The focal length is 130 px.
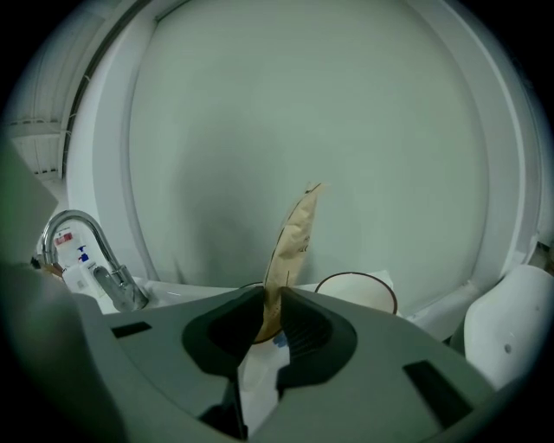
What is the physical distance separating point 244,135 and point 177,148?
0.211m

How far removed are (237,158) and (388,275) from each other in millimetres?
368

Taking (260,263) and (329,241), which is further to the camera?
(260,263)

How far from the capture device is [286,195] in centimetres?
28.1

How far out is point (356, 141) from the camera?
0.229 m

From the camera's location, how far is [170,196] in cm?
32.7

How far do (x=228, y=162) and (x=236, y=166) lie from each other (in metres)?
0.023

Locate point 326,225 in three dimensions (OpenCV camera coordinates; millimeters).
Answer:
(114, 7, 284)

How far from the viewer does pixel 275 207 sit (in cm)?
29.1

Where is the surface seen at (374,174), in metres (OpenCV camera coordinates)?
(0.217, -0.106, 0.240)

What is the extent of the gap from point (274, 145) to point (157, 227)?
46.1cm

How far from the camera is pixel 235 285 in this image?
1.174 feet

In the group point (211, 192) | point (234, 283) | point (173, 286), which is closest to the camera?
point (173, 286)

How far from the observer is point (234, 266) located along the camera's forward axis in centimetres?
34.5

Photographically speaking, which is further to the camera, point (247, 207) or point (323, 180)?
point (247, 207)

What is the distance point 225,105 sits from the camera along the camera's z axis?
24.5 cm

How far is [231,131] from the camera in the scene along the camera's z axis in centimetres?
26.1

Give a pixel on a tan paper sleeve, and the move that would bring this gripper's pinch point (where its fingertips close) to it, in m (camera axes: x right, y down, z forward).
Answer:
(294,234), offset (0.022, -0.043, -0.001)
